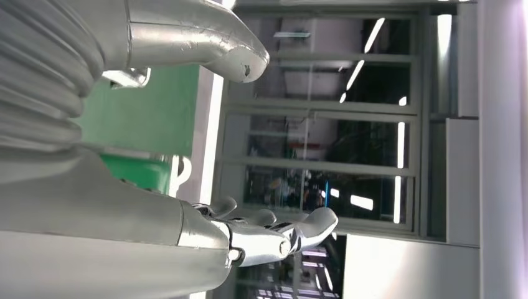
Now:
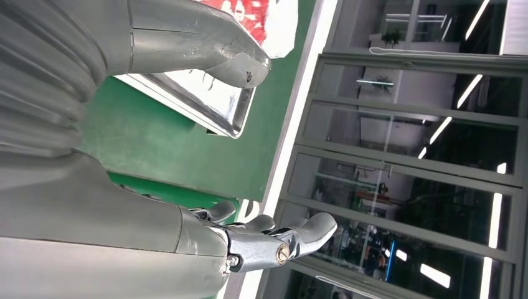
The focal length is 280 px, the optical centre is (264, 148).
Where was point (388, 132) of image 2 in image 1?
[310, 82]
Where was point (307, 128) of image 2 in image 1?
[234, 88]
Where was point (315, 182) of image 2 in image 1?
[249, 140]
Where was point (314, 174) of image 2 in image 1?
[246, 132]
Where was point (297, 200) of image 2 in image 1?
[234, 159]
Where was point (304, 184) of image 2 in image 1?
[239, 143]
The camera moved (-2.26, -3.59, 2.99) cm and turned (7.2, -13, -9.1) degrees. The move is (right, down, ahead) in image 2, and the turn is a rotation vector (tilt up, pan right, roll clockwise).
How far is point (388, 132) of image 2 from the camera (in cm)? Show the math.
In image 1: (310, 82)
Lens distortion: small
With the camera's turn undone = (310, 82) rotated by (-7.2, 13, 9.1) degrees = (385, 129)
Parallax in x = 385 - 388 = -3 px, too small to triangulate
Estimated depth: about 218.1 cm
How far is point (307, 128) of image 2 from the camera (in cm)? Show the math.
In image 1: (234, 88)
Lens distortion: small
With the camera's turn undone = (234, 88) rotated by (-7.2, 13, 9.1) degrees = (305, 125)
Parallax in y = 125 - 128 = -3 px, too small to triangulate
Estimated depth: about 232.1 cm
